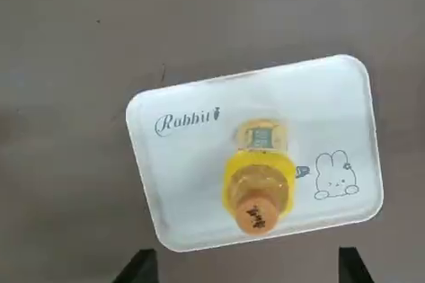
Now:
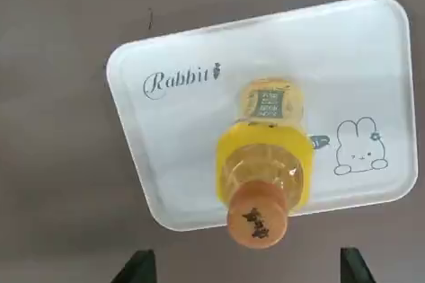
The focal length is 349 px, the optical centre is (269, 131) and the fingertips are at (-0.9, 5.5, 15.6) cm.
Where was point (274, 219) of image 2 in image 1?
[269, 214]
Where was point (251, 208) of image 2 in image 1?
[252, 206]
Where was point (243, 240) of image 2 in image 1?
[245, 231]
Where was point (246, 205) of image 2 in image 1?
[249, 203]
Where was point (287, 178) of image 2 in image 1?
[277, 189]
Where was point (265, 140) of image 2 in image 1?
[260, 162]
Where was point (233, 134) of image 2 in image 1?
[235, 158]
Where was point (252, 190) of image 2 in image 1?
[253, 192]
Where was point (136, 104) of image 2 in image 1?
[148, 140]
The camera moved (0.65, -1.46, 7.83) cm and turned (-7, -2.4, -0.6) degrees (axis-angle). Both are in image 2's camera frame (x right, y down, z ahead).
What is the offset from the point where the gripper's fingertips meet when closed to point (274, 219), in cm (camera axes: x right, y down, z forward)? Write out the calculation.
Match in image 1: (269, 214)
Lens distortion: small
Corrected for the turn = (269, 214) rotated by (7, 2.4, 0.6) degrees = (283, 170)
Disparity in y = 170 - 219 = -49 px
Pixels from centre = 170 - 131 = 39 px
Depth = (focal length × move down - pixels from centre × move ahead) / disparity = (349 × (-1.46) - 39 × 7.83) / (-49) = (-509.54 - 305.37) / (-49) = -814.91 / (-49) = 16.6 cm
Right of the camera = (x - centre x) × depth / focal length = (274 - 269) × 16.6 / 349 = 0.2 cm
Down from the camera = (y - centre y) × depth / focal length = (219 - 131) × 16.6 / 349 = 4.2 cm
From the fingertips = (right, down, depth) - fingertips = (0.2, 4.2, 16.6) - (-0.9, 5.5, 15.6) = (1.1, -1.3, 1.0) cm
Between the fingers? maybe
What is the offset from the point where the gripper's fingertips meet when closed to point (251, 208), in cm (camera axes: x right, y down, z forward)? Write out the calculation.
Match in image 1: (252, 206)
Lens distortion: small
Corrected for the turn = (252, 206) rotated by (7, 2.4, 0.6) degrees = (266, 162)
Disparity in y = 162 - 208 = -46 px
Pixels from centre = 162 - 131 = 31 px
Depth = (focal length × move down - pixels from centre × move ahead) / disparity = (349 × (-1.46) - 31 × 7.83) / (-46) = (-509.54 - 242.73) / (-46) = -752.27 / (-46) = 16.4 cm
Right of the camera = (x - centre x) × depth / focal length = (251 - 269) × 16.4 / 349 = -0.8 cm
Down from the camera = (y - centre y) × depth / focal length = (208 - 131) × 16.4 / 349 = 3.6 cm
From the fingertips = (right, down, depth) - fingertips = (-0.8, 3.6, 16.4) - (-0.9, 5.5, 15.6) = (0.1, -1.9, 0.8) cm
Between the fingers? maybe
